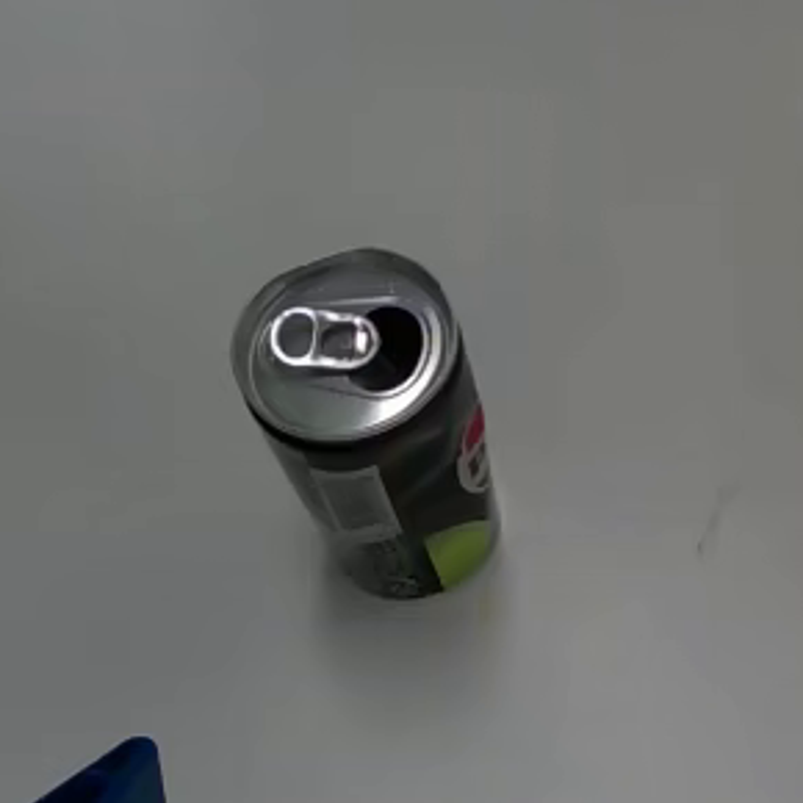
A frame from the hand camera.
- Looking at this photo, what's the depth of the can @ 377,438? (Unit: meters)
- 0.242 metres
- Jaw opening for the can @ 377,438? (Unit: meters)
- 0.049 metres
